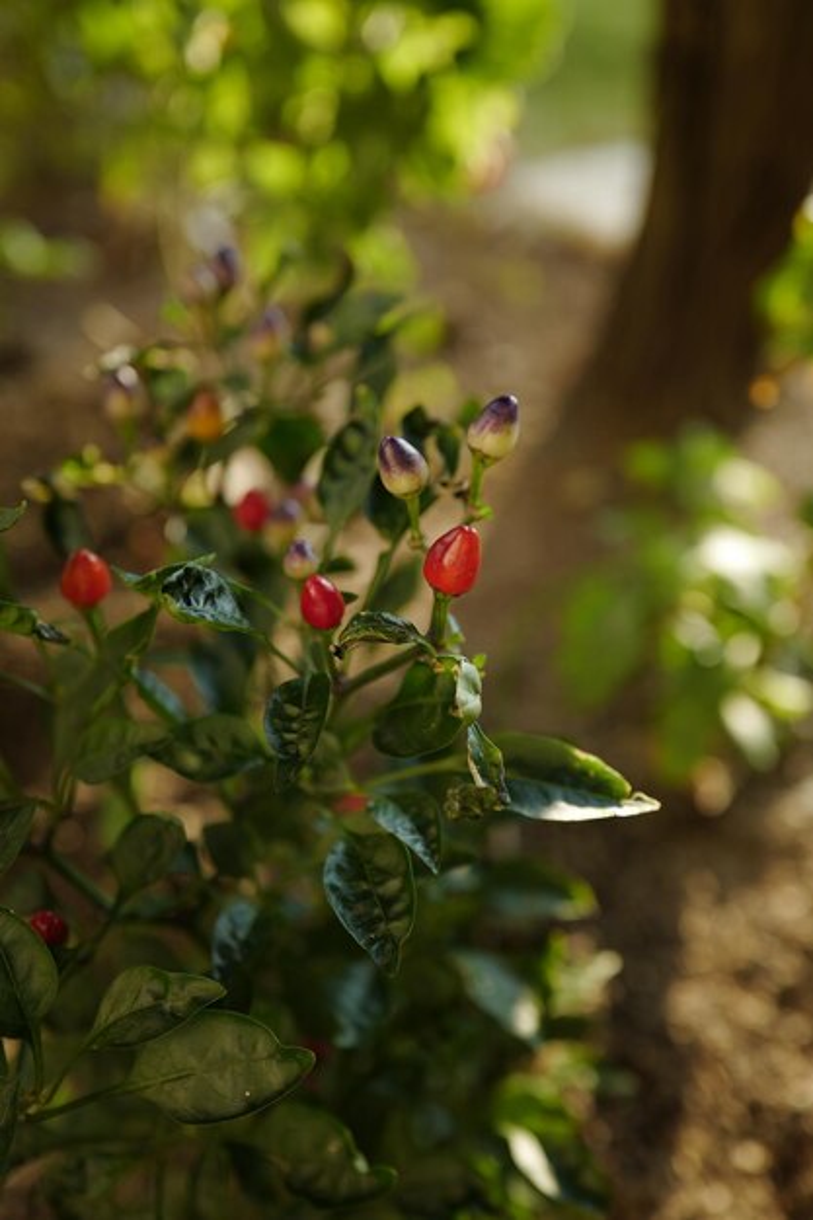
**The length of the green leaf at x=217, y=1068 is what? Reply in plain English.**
close to 4.8 centimetres

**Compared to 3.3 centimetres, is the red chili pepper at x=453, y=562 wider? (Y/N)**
N.

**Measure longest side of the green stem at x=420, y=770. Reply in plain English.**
Approximately 2.8 centimetres.

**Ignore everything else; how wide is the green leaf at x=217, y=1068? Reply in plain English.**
Maybe 2.9 centimetres.

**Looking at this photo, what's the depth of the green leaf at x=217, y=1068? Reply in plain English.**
That's 49.7 centimetres.

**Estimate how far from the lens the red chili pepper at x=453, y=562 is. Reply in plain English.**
It's 50.5 centimetres away.

